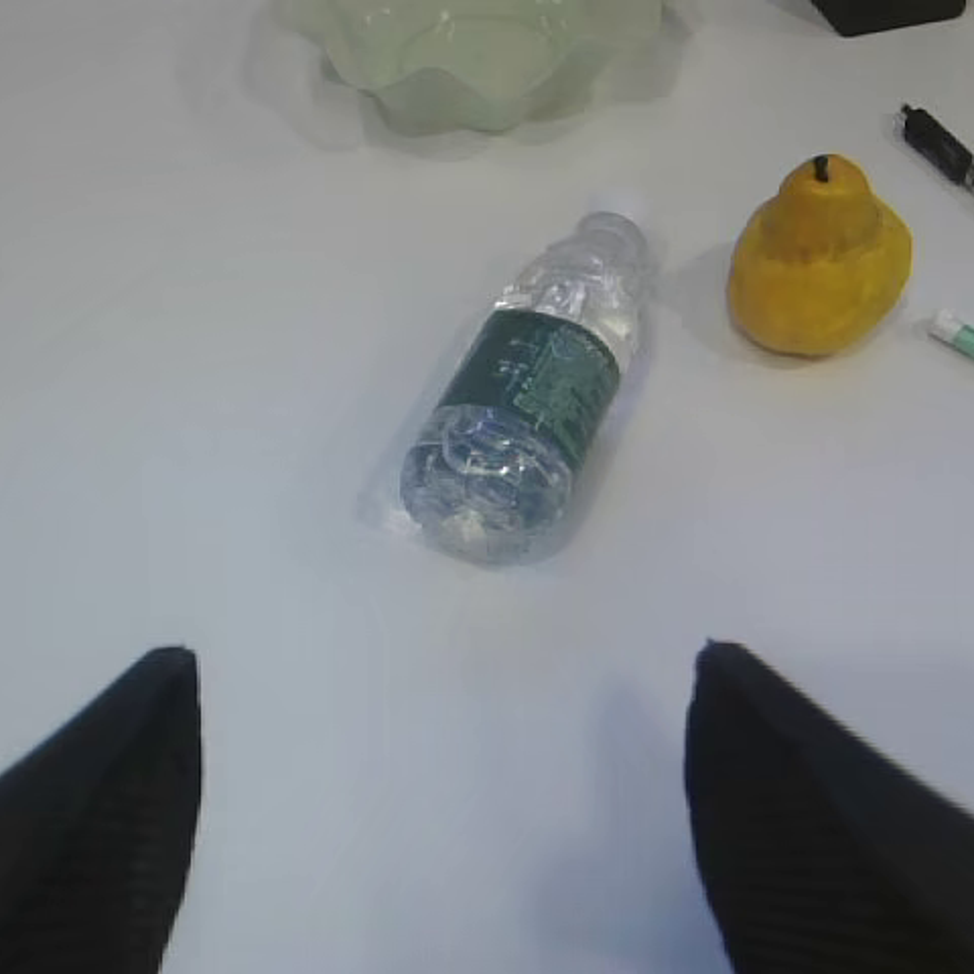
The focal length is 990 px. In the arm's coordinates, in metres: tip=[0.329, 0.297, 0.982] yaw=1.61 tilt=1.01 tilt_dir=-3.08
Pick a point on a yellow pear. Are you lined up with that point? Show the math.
Yellow pear: at (818, 262)
Spot straight below the gripper: below the picture
Offset right in the picture ~ 0.143 m
Offset up in the picture ~ 0.245 m
Picture right, in the arm's axes = (cos(yaw), sin(yaw)) = (cos(1.61), sin(1.61)) = (-0.039, 0.999)
Picture up, in the arm's axes = (-sin(yaw), cos(yaw)) = (-0.999, -0.039)
Move = offset right * picture right + offset up * picture up = 0.143 * (-0.039, 0.999) + 0.245 * (-0.999, -0.039) = (-0.250, 0.133) m
Goal = tip + move = (0.329, 0.297) + (-0.250, 0.133) = (0.079, 0.430) m
Distance to move = sqrt((-0.250)**2 + 0.133**2) = 0.283 m
Lined up (within 0.02 m)? 0.283 >= 0.02, so no
